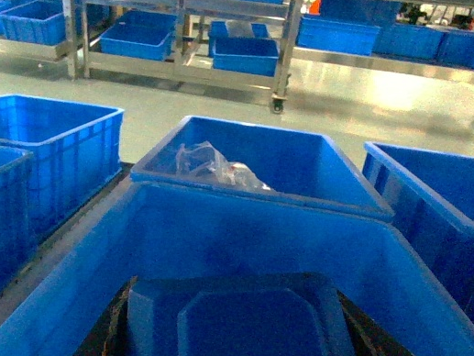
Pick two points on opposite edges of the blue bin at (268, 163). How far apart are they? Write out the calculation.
Actual span ≈ 34.5 cm
Opposite edges: (156, 146), (365, 179)
Span in pixels = √((365 − 156)² + (179 − 146)²) = 212 px
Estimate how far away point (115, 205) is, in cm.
39.9
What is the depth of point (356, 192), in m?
0.580
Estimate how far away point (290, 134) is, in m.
0.875
